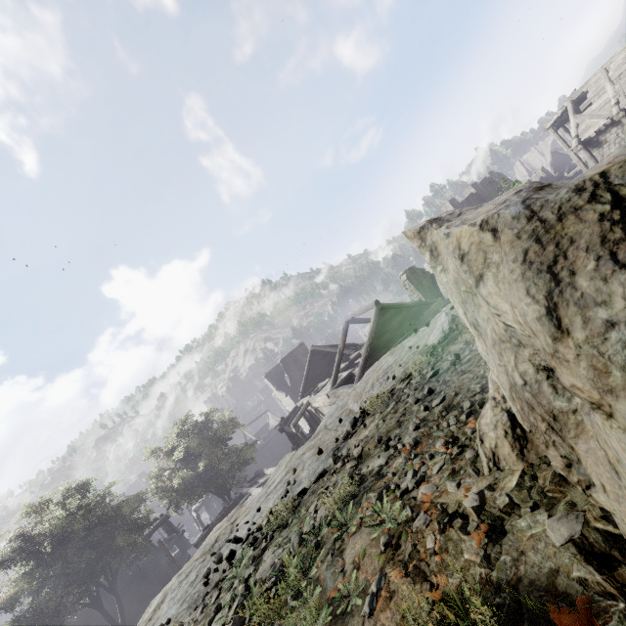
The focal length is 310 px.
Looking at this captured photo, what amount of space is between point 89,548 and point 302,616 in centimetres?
3050

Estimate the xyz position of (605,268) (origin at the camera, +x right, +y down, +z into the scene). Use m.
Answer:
(0.73, -0.11, 0.78)

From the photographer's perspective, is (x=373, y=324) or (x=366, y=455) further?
(x=373, y=324)

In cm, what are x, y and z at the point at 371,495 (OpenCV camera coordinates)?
(48, 150, 257)

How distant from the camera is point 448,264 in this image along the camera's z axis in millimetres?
1539

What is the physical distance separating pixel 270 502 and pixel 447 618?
4.05 meters

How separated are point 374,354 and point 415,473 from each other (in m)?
16.2

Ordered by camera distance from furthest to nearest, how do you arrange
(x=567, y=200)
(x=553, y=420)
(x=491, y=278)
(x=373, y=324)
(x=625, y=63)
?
1. (x=625, y=63)
2. (x=373, y=324)
3. (x=553, y=420)
4. (x=491, y=278)
5. (x=567, y=200)

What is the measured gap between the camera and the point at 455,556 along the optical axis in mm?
1544

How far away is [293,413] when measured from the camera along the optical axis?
2922 centimetres

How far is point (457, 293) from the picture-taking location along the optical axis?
155cm

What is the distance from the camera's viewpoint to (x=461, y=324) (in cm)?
466

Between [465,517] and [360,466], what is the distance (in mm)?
1578

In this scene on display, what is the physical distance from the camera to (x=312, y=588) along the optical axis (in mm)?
2025

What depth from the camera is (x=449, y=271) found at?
1545 mm

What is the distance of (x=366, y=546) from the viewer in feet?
6.83

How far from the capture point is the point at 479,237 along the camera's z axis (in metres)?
1.12

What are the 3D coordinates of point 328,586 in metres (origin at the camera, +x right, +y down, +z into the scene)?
(0.10, 1.77, 2.02)

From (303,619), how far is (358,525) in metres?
0.65

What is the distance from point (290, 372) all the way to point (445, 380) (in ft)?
122

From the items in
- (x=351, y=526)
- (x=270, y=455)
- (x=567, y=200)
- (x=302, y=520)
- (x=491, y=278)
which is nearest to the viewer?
(x=567, y=200)

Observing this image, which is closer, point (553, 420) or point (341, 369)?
point (553, 420)

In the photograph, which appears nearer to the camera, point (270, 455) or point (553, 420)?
point (553, 420)
